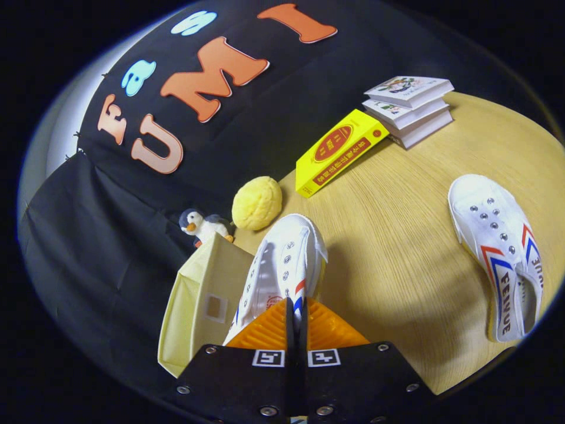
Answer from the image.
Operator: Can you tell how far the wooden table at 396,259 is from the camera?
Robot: 216 millimetres
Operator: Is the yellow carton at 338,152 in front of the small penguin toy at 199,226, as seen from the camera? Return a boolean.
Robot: true
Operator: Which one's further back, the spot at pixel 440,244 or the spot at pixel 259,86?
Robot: the spot at pixel 259,86
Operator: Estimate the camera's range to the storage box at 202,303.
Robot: 179 millimetres
